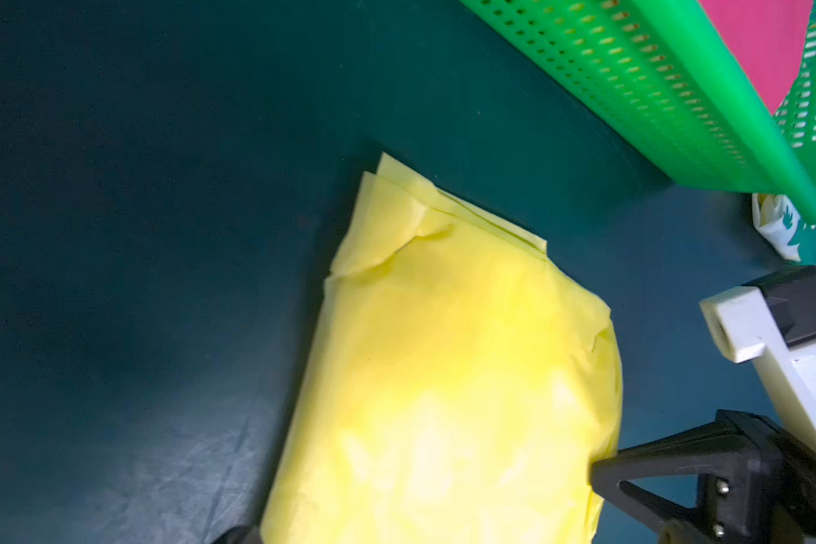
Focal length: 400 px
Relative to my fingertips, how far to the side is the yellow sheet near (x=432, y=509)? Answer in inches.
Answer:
left: 0.6 inches
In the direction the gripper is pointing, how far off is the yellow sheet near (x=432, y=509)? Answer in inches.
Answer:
approx. 2.0 inches
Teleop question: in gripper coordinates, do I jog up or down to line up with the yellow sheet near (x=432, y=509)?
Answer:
down
